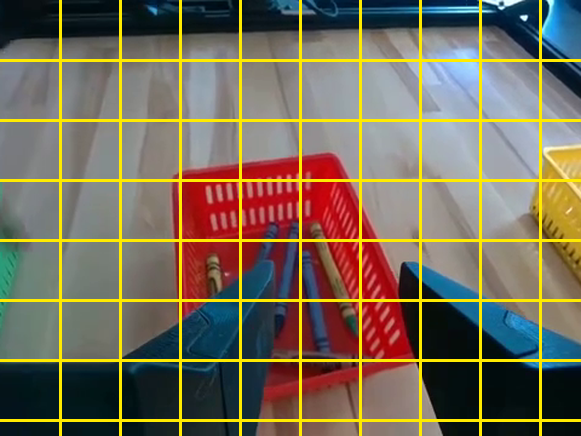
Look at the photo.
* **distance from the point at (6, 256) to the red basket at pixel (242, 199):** 15.4cm
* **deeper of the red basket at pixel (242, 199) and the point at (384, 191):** the point at (384, 191)
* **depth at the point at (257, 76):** 45.1cm
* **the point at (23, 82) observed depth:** 43.1cm
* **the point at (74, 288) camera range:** 26.8cm
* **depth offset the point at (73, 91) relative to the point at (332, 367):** 19.8cm
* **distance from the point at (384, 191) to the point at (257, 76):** 21.6cm
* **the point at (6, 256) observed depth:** 25.9cm
